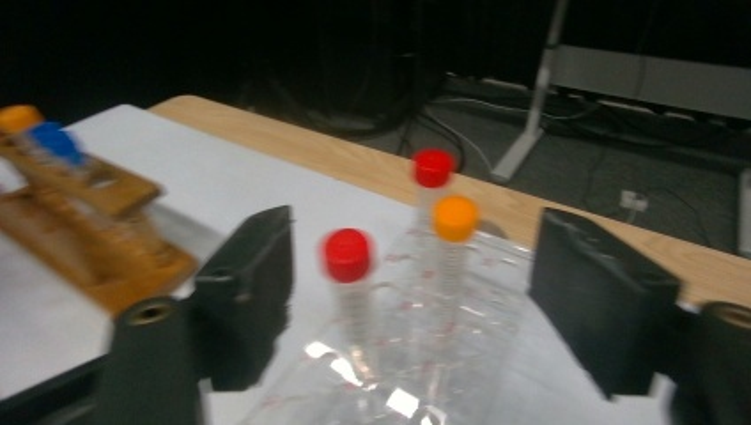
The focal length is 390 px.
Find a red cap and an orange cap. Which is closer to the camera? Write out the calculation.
Red cap: at (434, 162), depth ≈ 19.4 cm
Orange cap: at (454, 211), depth ≈ 17.2 cm
Compare the depths: 17.2 < 19.4
Closer to the camera: orange cap
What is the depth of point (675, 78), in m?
1.270
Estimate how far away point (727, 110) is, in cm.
124.4
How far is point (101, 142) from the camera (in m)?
0.487
